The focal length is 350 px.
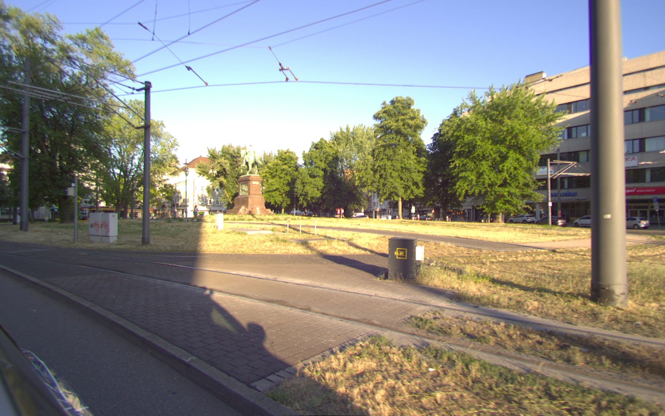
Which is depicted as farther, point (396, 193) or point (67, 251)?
point (396, 193)

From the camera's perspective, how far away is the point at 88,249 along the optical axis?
49.2 ft

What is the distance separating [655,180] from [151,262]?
2631 inches

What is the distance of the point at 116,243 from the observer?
16.5 meters

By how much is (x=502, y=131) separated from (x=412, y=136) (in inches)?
395

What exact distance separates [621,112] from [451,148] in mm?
44689

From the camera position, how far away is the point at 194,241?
17.3 metres

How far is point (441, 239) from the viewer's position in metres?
17.1

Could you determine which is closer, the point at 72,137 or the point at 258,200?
the point at 72,137

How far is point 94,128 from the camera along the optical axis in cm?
3756

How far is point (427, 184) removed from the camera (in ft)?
161

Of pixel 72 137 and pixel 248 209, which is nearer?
pixel 72 137

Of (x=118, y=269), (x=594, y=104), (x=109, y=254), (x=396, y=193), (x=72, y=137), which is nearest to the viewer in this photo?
(x=594, y=104)

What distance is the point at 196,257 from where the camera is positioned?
1205 cm

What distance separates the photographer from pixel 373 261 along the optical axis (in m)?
10.8

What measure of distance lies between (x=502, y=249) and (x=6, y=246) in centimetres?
2364

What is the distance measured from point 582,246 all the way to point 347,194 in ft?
194

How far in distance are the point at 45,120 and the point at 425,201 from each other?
4674 cm

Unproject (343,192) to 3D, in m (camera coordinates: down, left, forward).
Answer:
(-2.58, -3.08, 66.16)

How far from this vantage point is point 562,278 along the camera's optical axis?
753 cm

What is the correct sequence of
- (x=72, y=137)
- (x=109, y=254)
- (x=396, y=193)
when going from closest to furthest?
1. (x=109, y=254)
2. (x=72, y=137)
3. (x=396, y=193)

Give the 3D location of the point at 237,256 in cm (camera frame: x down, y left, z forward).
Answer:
(170, 320, 1227)

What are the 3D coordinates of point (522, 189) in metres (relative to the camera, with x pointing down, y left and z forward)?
(-1.95, -22.59, 39.98)
